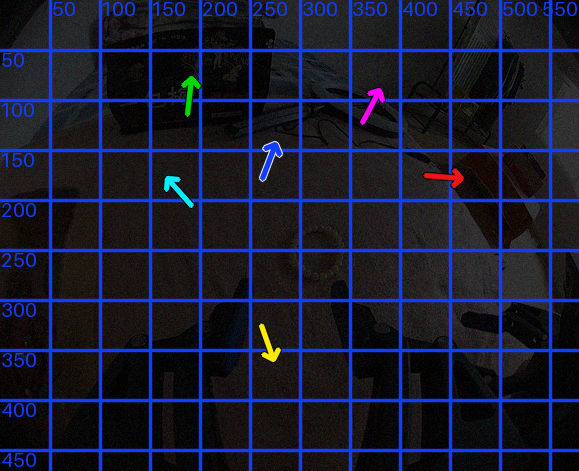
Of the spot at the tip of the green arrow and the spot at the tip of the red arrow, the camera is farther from the spot at the tip of the red arrow.
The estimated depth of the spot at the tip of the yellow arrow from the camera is 15 cm.
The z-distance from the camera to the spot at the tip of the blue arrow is 30 cm.
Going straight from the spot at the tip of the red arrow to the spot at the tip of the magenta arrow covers 105 cm.
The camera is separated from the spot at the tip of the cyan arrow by 23 cm.
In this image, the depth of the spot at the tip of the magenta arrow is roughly 161 cm.
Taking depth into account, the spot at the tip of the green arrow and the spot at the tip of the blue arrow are 16 cm apart.
